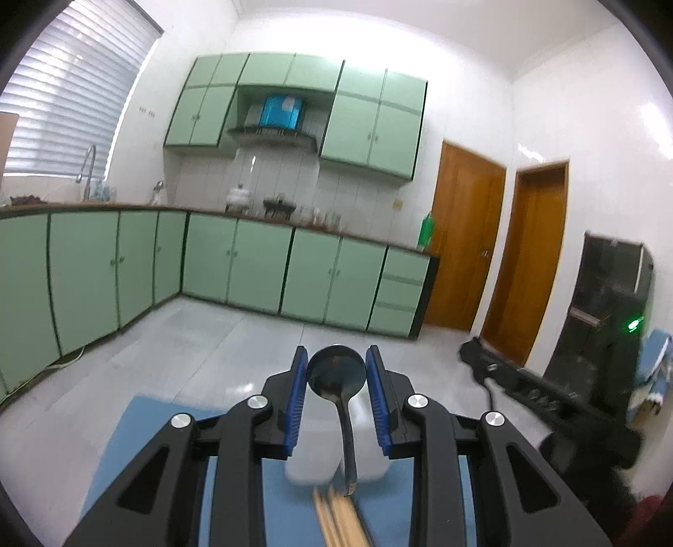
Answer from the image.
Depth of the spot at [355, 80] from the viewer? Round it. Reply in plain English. 5 feet or so.
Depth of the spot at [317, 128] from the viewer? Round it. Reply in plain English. 7 feet or so.
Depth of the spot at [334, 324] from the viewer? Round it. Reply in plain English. 7 feet or so.
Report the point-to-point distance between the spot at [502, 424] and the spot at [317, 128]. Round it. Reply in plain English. Around 9 feet, point to point.
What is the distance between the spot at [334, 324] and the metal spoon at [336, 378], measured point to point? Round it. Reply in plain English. About 6 feet apart.
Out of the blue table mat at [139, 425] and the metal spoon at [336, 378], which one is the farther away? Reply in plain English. The blue table mat is the more distant one.
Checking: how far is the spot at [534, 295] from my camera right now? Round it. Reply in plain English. 6 feet or so.
